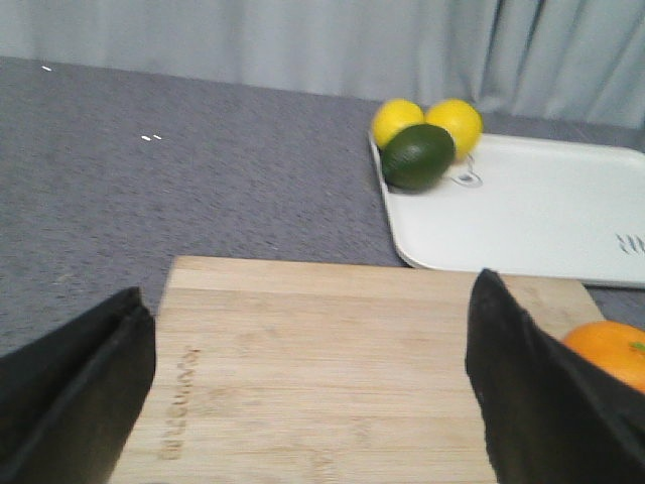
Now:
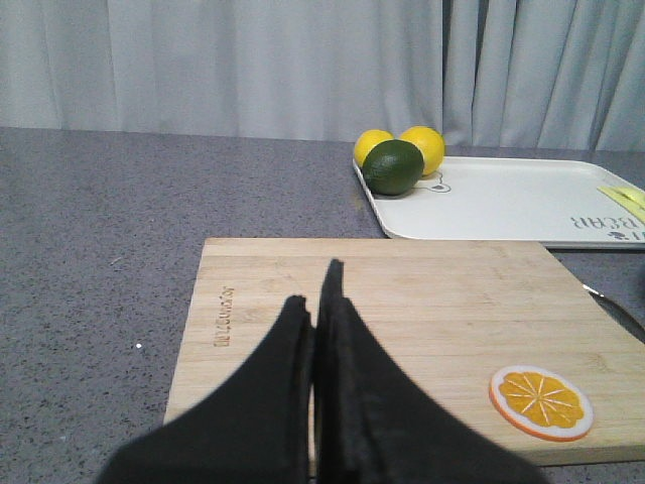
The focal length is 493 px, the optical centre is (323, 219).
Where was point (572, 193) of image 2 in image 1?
[624, 198]
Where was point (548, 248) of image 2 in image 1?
[589, 287]
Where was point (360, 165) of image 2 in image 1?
[378, 145]
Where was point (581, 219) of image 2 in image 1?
[629, 239]
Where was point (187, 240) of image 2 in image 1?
[157, 248]
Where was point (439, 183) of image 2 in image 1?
[469, 171]
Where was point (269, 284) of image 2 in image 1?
[245, 344]
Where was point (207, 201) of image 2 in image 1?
[189, 184]
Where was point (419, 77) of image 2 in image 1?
[461, 29]
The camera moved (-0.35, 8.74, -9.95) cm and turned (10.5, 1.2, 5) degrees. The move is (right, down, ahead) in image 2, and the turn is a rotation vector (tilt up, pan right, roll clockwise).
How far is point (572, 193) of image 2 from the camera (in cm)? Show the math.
Same point in image 1: (624, 198)
Lens distortion: small
Without the rotation = (624, 198) rotated by (-10.5, -1.2, -5) degrees = (612, 263)
Disparity in y = 263 - 193 = 70 px
Pixels from centre = 263 - 219 = 44 px
Depth = (focal length * move down - pixels from centre * move ahead) / disparity = (493 * 8.74 - 44 * (-9.95)) / 70 = (4308.82 - (-437.8)) / 70 = 4746.62 / 70 = 67.8 cm
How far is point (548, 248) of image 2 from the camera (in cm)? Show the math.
Same point in image 1: (589, 287)
Lens distortion: small
Without the rotation = (589, 287) rotated by (-10.5, -1.2, -5) degrees = (595, 357)
Disparity in y = 357 - 248 = 109 px
Pixels from centre = 357 - 219 = 138 px
Depth = (focal length * move down - pixels from centre * move ahead) / disparity = (493 * 8.74 - 138 * (-9.95)) / 109 = (4308.82 - (-1373.1)) / 109 = 5681.92 / 109 = 52.1 cm
